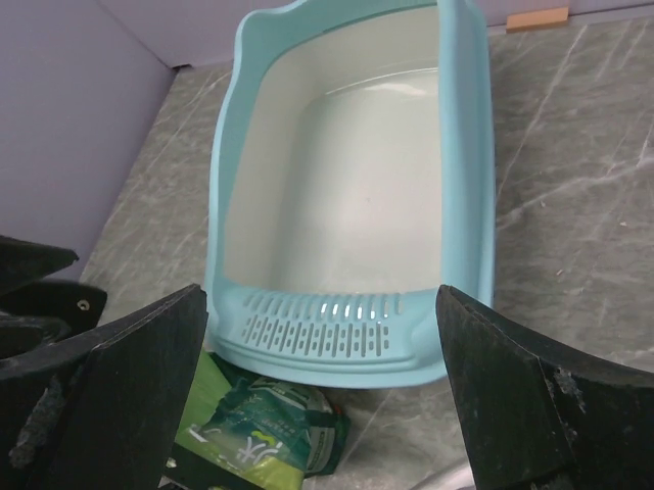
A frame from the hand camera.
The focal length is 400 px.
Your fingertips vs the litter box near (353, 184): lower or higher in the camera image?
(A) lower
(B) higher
(A) lower
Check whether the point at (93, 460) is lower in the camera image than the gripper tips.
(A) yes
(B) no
(A) yes
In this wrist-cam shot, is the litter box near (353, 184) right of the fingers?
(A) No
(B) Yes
(B) Yes
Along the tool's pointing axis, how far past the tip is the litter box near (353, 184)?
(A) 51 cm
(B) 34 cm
(B) 34 cm
